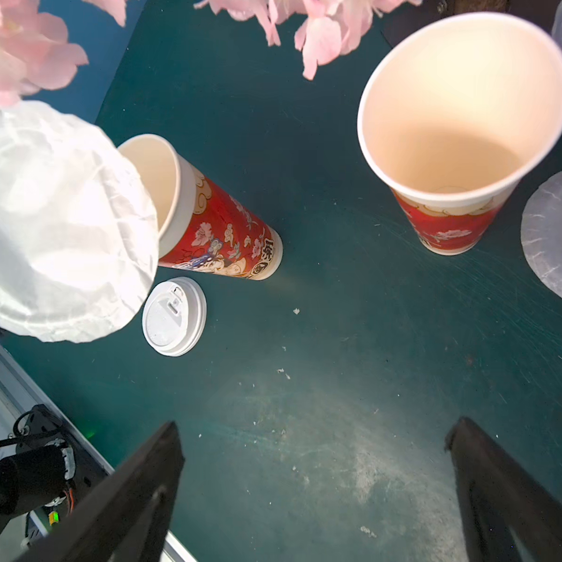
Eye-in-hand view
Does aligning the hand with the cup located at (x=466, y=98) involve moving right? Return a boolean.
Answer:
True
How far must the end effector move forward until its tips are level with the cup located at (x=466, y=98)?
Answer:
Roughly 13.5cm ahead of the tips.
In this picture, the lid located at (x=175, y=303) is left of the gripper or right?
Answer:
Confirmed: left.
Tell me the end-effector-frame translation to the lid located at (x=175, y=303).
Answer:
Move the gripper 16.2cm left, 11.5cm down and 26.3cm forward.
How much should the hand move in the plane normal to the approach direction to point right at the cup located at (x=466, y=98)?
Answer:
The gripper should go 8.7cm right and 9.0cm up.
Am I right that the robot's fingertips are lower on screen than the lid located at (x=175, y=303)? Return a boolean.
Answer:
True.
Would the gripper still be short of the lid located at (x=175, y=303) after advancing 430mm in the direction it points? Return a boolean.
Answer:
False
